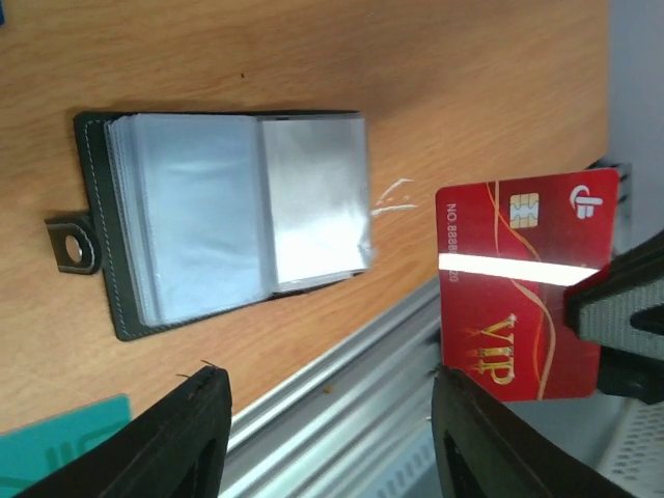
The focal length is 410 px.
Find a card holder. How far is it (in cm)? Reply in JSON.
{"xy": [222, 213], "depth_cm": 19.8}
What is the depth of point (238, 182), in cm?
20.0
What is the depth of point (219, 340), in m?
0.223
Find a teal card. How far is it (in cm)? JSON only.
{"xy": [35, 450], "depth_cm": 17.8}
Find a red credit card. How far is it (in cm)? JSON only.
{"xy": [522, 239], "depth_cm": 12.9}
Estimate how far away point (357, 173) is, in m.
0.235
